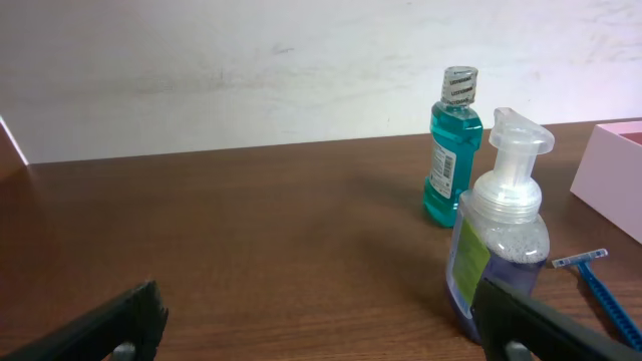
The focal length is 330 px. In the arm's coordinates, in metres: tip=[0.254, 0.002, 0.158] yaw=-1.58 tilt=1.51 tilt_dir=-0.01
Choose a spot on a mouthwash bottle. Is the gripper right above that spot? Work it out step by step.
Mouthwash bottle: pixel (455, 123)
Going straight down, the gripper lands: below the picture
Offset right in the picture: about 0.136 m
Offset up in the picture: about 0.250 m
Picture right, in the arm's axes = (cos(yaw), sin(yaw)) = (cos(-1.58), sin(-1.58)) = (-0.009, -1.000)
Picture up, in the arm's axes = (-sin(yaw), cos(yaw)) = (1.000, -0.009)
Move = offset right * picture right + offset up * picture up = 0.136 * (-0.009, -1.000) + 0.250 * (1.000, -0.009) = (0.249, -0.138) m
New position = tip + move = (0.254, 0.002) + (0.249, -0.138) = (0.503, -0.136) m
Length of the move = sqrt(0.249^2 + (-0.138)^2) = 0.285 m
Lined up (within 0.02 m)? 0.285 >= 0.02, so no
